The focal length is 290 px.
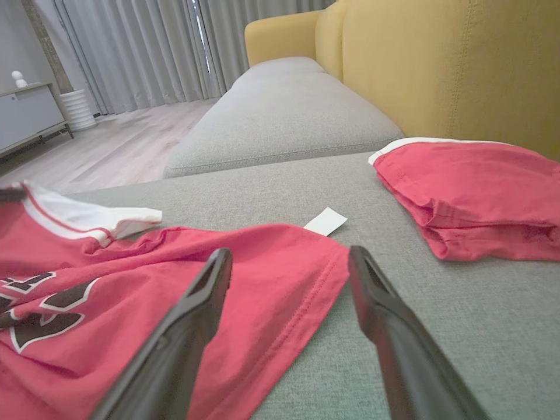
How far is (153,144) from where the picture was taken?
2119mm

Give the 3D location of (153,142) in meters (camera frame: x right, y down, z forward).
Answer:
(-0.927, -0.490, 2.153)

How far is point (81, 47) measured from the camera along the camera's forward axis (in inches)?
131.20

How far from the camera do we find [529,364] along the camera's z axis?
0.467 ft

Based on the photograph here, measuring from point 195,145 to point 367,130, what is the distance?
0.375 meters

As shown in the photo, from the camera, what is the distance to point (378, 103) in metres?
0.881

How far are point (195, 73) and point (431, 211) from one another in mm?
3755

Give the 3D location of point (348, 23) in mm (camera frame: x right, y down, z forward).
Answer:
(289, -787, 1252)

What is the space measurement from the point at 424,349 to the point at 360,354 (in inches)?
4.37

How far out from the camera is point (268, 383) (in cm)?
15.2

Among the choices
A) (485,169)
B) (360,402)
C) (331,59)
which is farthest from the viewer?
(331,59)

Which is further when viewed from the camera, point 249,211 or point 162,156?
point 162,156

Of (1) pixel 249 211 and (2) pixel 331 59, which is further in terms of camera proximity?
(2) pixel 331 59

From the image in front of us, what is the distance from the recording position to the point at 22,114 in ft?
7.295

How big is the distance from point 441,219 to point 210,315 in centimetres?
19.7

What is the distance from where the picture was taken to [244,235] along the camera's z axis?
8.89 inches

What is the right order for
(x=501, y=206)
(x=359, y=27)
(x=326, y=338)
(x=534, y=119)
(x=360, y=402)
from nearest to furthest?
(x=360, y=402) < (x=326, y=338) < (x=501, y=206) < (x=534, y=119) < (x=359, y=27)

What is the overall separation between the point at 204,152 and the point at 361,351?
1.805ft

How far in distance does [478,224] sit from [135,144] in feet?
7.696

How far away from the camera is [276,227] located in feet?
0.751

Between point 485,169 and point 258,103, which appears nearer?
point 485,169

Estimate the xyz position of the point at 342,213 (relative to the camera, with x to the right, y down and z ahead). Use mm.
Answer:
(61, 4, 276)

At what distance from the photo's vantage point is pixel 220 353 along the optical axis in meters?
0.156
